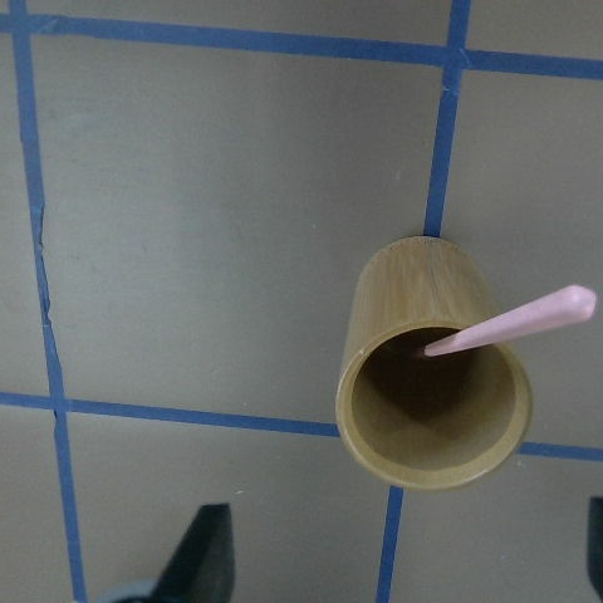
For the fingers to line up with the cylinder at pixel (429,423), the hand should shift 2.0 centimeters to the right.
The fingertips would draw level with the cylinder after a forward move of 13.3 centimeters.
